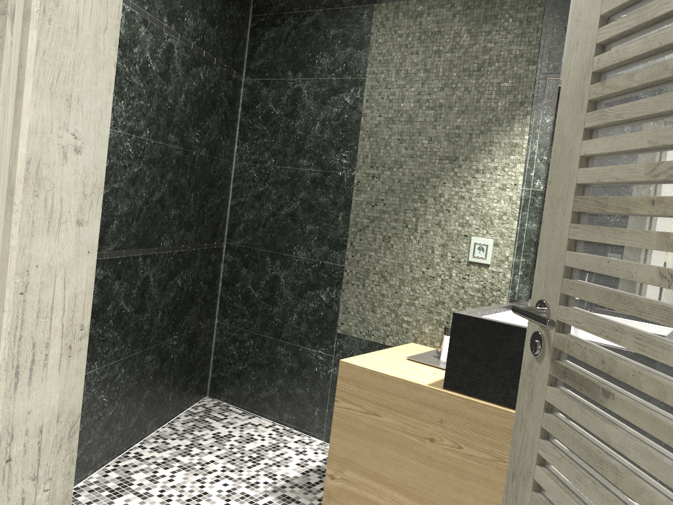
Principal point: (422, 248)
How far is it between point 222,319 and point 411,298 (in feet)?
5.00

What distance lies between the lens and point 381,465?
249cm

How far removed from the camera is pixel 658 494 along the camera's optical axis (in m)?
1.01

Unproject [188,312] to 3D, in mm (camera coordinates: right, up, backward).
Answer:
(-1438, -392, -3532)

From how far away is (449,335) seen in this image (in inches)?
111

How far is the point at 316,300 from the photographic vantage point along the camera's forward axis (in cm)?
352

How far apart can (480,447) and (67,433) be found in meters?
1.72

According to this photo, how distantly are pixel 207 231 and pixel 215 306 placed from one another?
574 millimetres

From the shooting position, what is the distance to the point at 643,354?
1073 millimetres

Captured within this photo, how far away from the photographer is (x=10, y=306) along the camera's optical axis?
66cm

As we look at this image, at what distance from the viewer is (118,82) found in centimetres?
254

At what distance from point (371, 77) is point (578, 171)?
2253 mm

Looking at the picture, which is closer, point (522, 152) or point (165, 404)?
point (522, 152)

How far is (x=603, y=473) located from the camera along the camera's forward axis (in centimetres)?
114

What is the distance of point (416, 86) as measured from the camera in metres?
3.19

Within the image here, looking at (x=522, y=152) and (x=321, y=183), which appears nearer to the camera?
(x=522, y=152)

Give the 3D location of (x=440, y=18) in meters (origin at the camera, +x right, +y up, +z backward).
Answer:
(0.10, 1.25, -3.13)

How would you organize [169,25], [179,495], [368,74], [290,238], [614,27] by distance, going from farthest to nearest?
[290,238]
[368,74]
[169,25]
[179,495]
[614,27]

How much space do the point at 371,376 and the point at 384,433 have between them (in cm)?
25

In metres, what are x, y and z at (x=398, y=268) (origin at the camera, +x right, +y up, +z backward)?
(-0.14, -0.11, -3.23)

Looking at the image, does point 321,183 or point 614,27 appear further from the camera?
point 321,183

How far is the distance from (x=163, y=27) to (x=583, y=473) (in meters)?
2.77

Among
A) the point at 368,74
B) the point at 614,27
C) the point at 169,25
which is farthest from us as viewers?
the point at 368,74
